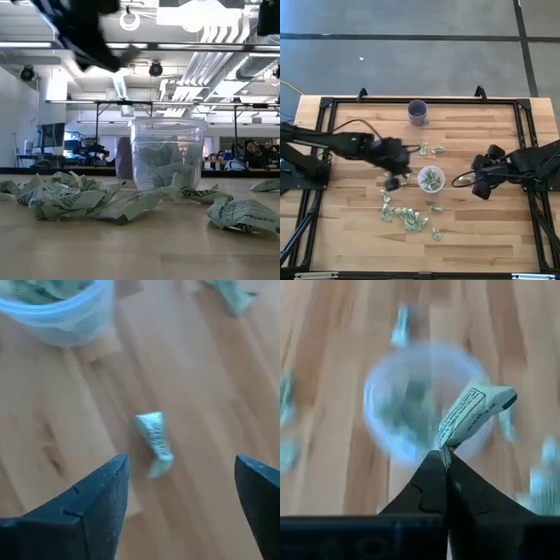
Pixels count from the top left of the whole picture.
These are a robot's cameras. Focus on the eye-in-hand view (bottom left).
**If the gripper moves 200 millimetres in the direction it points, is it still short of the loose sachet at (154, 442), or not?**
No

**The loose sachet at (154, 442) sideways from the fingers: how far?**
Left by 17 millimetres

